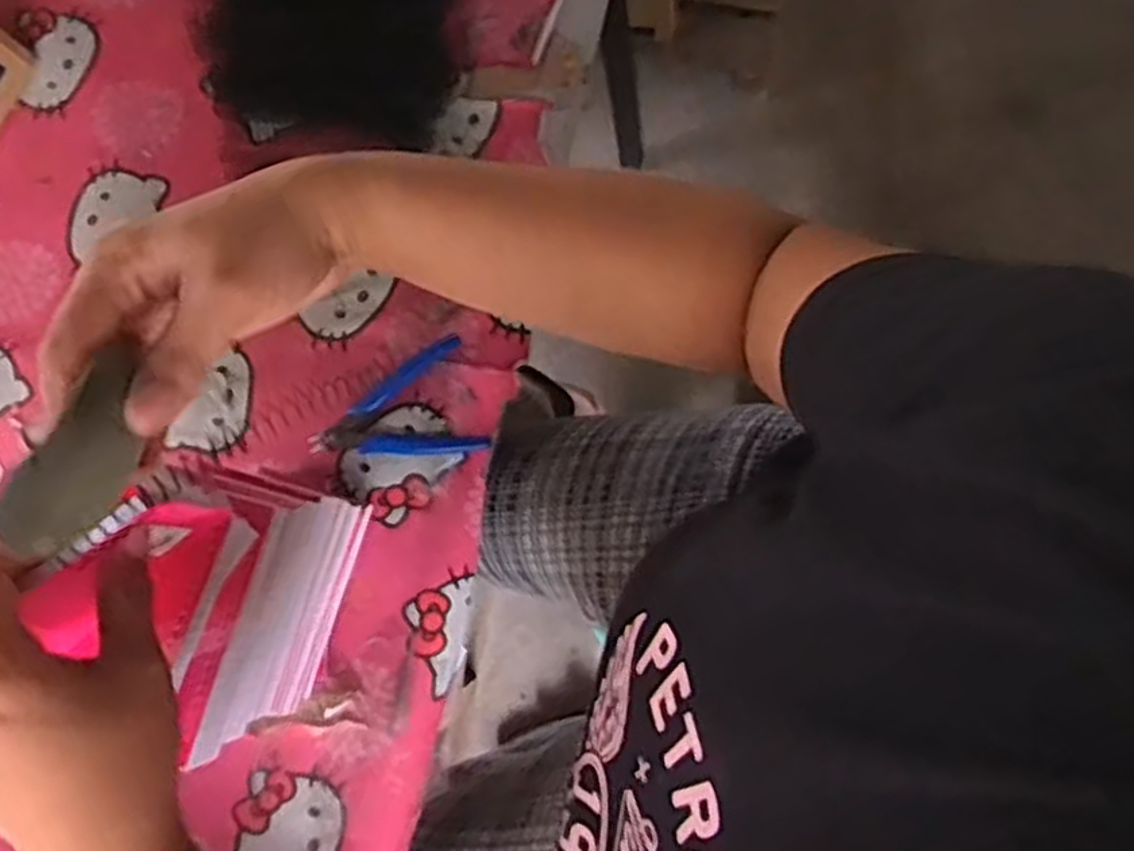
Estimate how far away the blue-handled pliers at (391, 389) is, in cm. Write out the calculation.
Opposite edges: (320, 439), (491, 440)
Actual size across the line of sight ≈ 12.2 cm
Size in the image = √((491 − 320)² + (440 − 439)²) = 171 px
Focal length ≈ 890 px
Distance = focal length × actual size ÷ size in the image = 890 × 12.2 ÷ 171 = 63.5 cm
